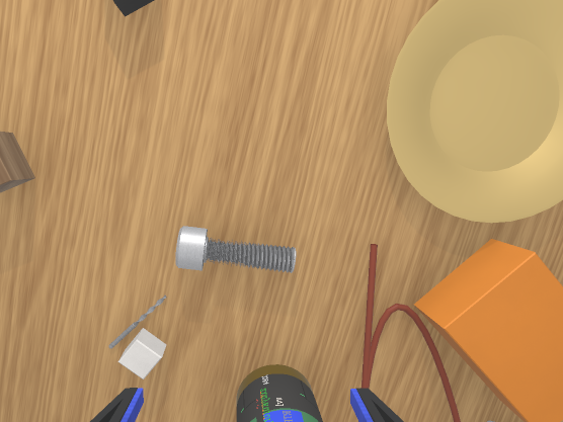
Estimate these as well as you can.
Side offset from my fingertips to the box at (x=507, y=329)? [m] 0.180 m to the right
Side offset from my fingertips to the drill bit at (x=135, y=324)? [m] 0.088 m to the left
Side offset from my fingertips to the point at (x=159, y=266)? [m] 0.067 m to the left
